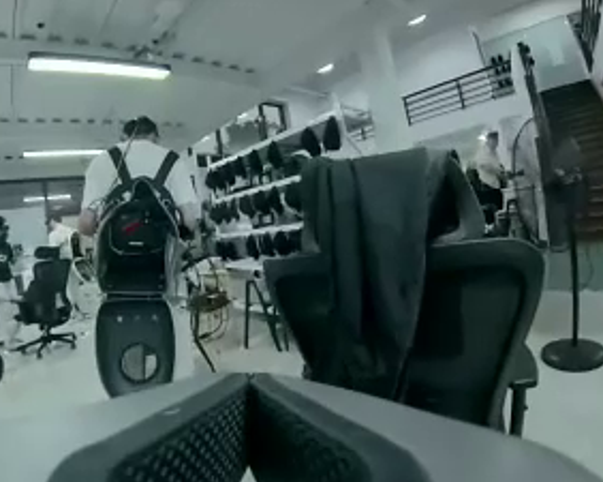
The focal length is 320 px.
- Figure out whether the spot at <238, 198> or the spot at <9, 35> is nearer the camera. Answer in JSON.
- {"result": "spot at <9, 35>"}
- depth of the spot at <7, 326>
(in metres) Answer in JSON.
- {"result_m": 2.90}
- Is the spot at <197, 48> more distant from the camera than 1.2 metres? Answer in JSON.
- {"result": true}
